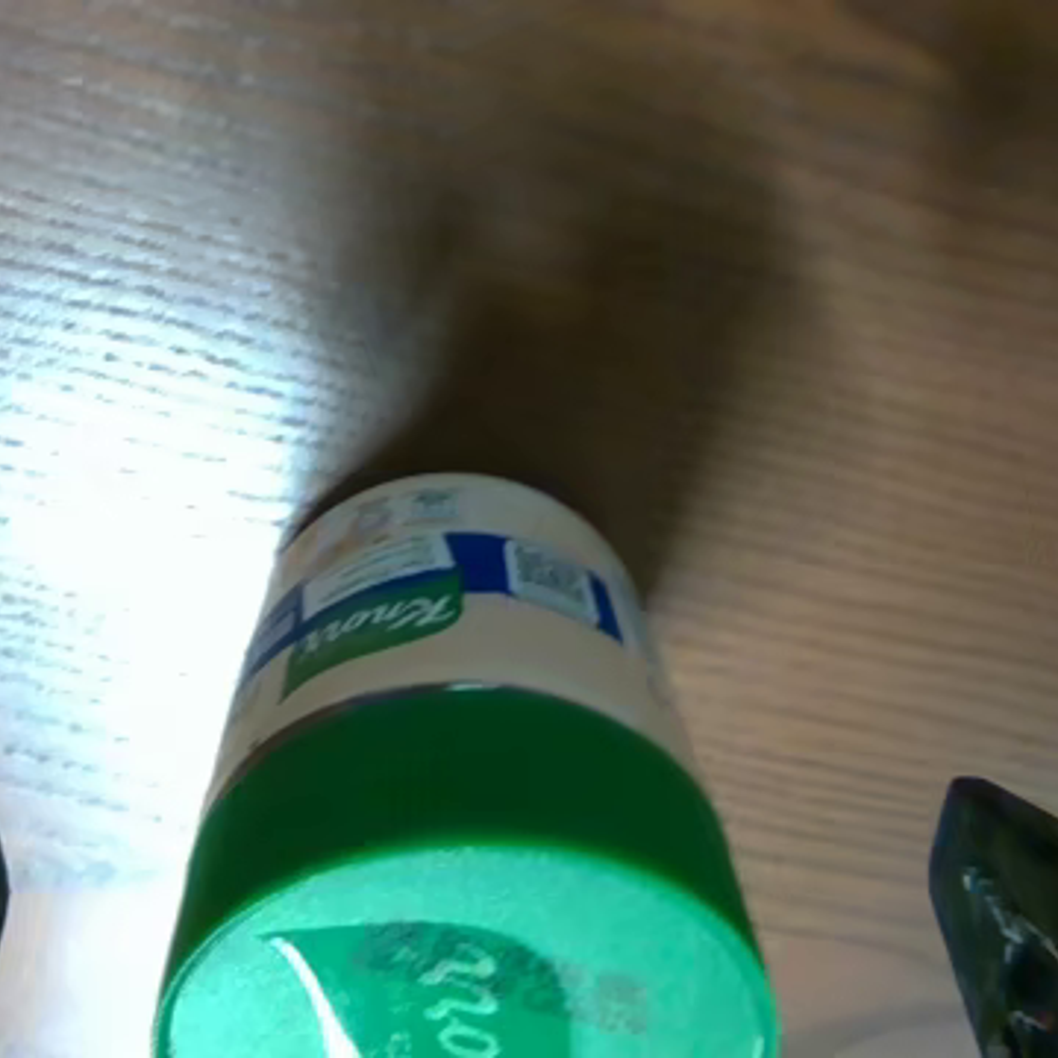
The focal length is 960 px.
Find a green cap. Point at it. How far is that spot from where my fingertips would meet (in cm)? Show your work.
Where the fingertips would meet: at (447, 874), depth ≈ 9.5 cm
Green cap: at (462, 897), depth ≈ 8.9 cm
Ahead = object depth - fingertip depth = 8.9 - 9.5 = -0.6 cm
Right of the fingertips ≈ 0.1 cm
Down from the fingertips ≈ 0.0 cm
Total distance = √(ahead² + right² + down²) = √((-0.6)² + 0.1² + 0.0²) = 0.6 cm
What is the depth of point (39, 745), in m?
0.185
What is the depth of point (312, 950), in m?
0.091
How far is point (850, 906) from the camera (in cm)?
21.1
